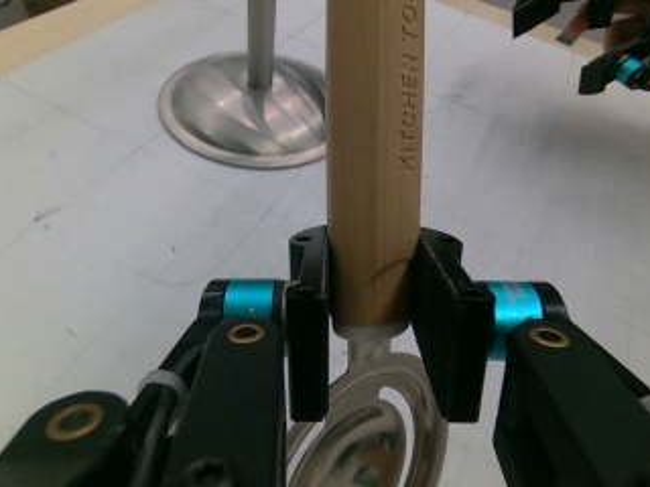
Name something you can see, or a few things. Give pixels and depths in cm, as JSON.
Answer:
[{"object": "handle", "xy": [372, 153], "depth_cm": 9.1}]

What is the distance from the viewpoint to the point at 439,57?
432mm

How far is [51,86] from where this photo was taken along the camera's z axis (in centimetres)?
31.9

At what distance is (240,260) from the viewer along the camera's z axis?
0.815ft

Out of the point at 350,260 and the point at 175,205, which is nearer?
the point at 350,260

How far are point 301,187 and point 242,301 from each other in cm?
21.6

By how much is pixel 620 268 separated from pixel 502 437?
0.27m

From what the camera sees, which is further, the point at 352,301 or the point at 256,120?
the point at 256,120

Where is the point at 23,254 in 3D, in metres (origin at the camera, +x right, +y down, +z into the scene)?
(-0.158, 0.006, 0.230)

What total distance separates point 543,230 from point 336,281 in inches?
9.81

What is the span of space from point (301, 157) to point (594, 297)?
208mm

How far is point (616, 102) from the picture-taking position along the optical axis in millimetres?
432

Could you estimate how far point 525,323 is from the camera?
0.07m

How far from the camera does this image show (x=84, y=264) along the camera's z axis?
0.23 m

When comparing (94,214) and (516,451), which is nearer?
(516,451)

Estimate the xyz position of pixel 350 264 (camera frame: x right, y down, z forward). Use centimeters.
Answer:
(0.6, 0.5, 9.7)

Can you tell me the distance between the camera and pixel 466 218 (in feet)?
0.97

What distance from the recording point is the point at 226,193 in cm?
27.9
